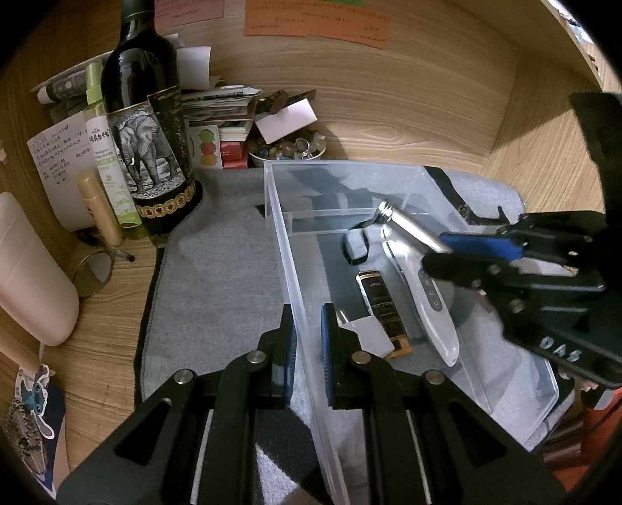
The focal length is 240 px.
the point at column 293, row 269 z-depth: 12.2 cm
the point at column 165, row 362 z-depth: 14.5 cm
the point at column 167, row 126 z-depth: 14.6 cm
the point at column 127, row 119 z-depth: 11.8 cm
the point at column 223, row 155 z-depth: 24.9 cm
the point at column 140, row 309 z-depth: 18.0 cm
